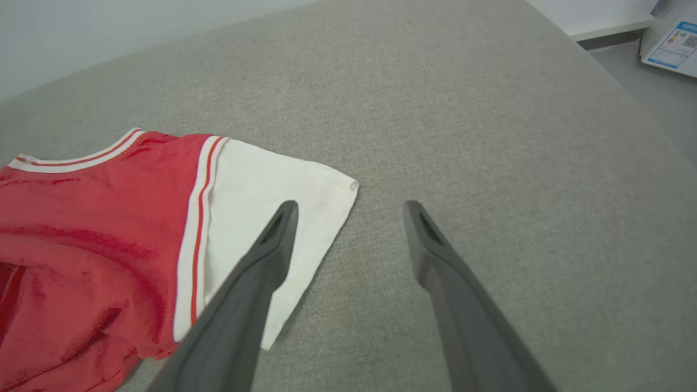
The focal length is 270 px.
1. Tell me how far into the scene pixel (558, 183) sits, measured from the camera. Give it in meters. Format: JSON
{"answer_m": 0.188}
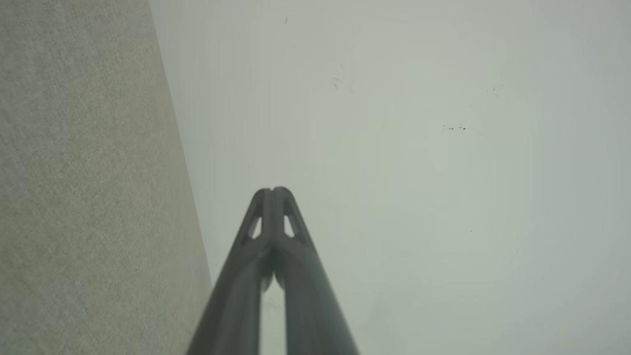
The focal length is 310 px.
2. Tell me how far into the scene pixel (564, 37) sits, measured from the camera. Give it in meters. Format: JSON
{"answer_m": 0.549}
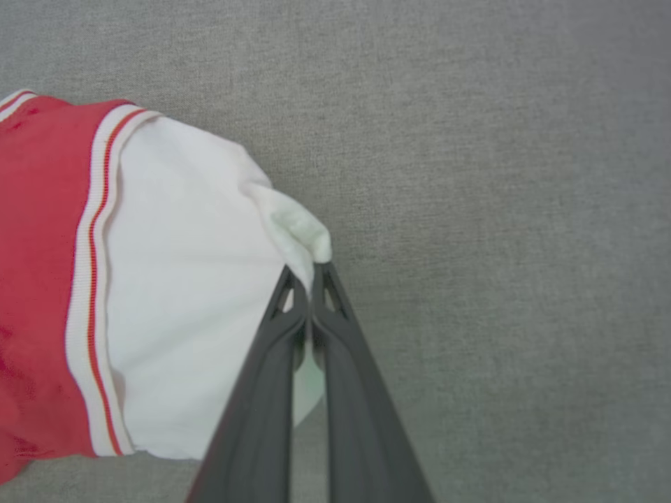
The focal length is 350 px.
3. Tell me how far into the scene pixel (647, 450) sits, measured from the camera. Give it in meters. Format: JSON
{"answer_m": 0.144}
